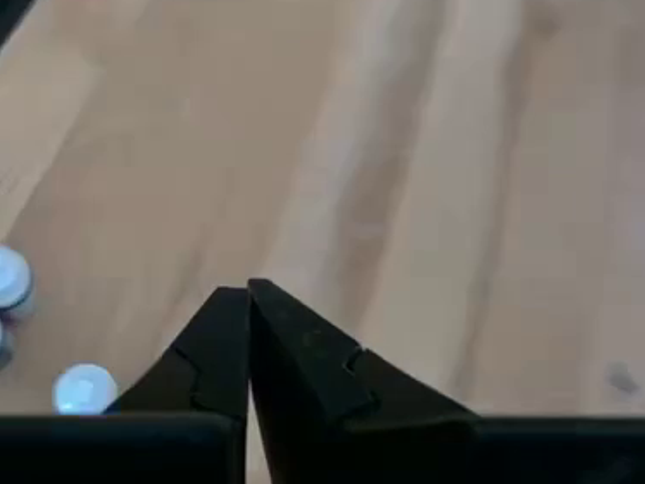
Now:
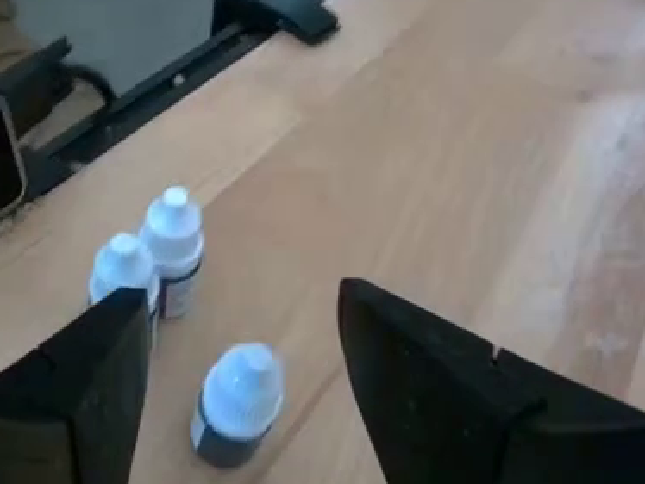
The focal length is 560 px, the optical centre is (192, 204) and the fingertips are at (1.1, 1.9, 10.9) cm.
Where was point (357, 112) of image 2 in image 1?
[155, 50]
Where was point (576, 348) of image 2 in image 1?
[346, 244]
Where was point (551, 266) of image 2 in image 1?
[327, 175]
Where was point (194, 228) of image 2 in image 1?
[14, 276]
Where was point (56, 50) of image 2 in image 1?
out of view
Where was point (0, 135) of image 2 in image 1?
out of view
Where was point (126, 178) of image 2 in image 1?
out of view
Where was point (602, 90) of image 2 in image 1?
out of view
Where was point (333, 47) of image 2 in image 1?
out of view
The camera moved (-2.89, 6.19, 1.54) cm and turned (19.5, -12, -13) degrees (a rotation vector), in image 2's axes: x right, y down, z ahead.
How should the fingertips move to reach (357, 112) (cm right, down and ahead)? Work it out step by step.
Match in image 1: (155, 50)
Lens distortion: small
With the camera's turn undone = (155, 50) rotated by (-19.5, 12, 13) degrees = (286, 252)
Shift in y = 252 - 112 = 140 px
Pixels from centre = 252 - 204 = 48 px
Depth = (focal length * move down - pixels from centre * move ahead) / shift = (560 * 6.19 - 48 * 1.54) / 140 = (3466.4 - 73.92) / 140 = 3392.48 / 140 = 24.2 cm
Right of the camera = (x - centre x) * depth / focal length = (357 - 192) * 24.2 / 560 = 7.1 cm
Down from the camera = (y - centre y) * depth / focal length = (112 - 204) * 24.2 / 560 = -4.0 cm
Offset = (right, down, depth) - fingertips = (7.1, -4.0, 24.2) - (1.1, 1.9, 10.9) = (6.0, -5.9, 13.3) cm
Between the fingers? no
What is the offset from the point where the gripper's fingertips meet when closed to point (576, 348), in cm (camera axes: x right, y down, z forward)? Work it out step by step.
Match in image 1: (346, 244)
Lens distortion: small
With the camera's turn undone = (346, 244) rotated by (-19.5, 12, 13) degrees = (466, 518)
Shift in y = 518 - 348 = 170 px
Pixels from centre = 518 - 204 = 314 px
Depth = (focal length * move down - pixels from centre * move ahead) / shift = (560 * 6.19 - 314 * 1.54) / 170 = (3466.4 - 483.56) / 170 = 2982.84 / 170 = 17.5 cm
Right of the camera ~ 12.1 cm
Down from the camera ~ 4.6 cm
Offset = (right, down, depth) - fingertips = (12.1, 4.6, 17.5) - (1.1, 1.9, 10.9) = (11.0, 2.7, 6.6) cm
Between the fingers? no
